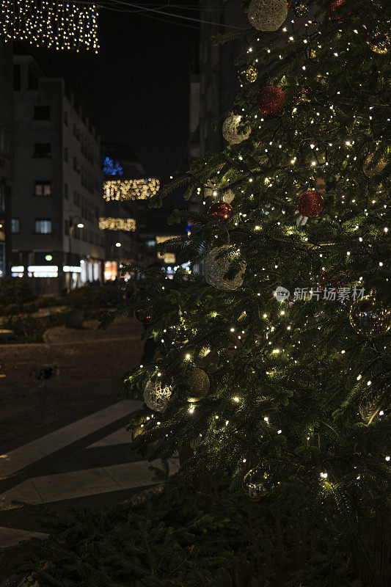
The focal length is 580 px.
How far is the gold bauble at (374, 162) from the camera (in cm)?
329.3
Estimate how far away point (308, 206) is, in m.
3.496
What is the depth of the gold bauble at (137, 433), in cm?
414.5
